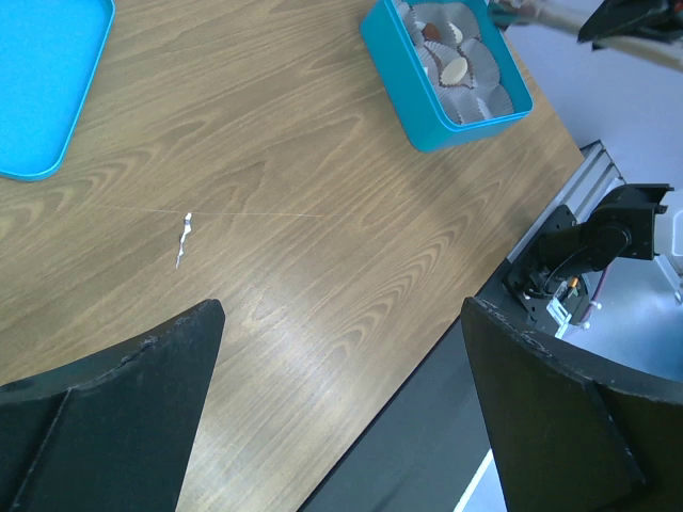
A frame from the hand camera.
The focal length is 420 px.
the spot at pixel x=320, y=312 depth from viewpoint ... 37.7 cm.
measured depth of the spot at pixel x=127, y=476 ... 8.5 cm.
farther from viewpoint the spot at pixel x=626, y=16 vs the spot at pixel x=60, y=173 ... The spot at pixel x=626, y=16.
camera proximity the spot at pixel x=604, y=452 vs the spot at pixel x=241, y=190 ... The spot at pixel x=604, y=452.
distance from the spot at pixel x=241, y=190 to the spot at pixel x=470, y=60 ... 37.1 cm.
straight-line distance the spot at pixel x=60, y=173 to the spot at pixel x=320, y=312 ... 22.9 cm.
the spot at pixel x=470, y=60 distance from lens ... 54.6 cm.
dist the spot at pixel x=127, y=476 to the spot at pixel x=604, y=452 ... 9.1 cm.
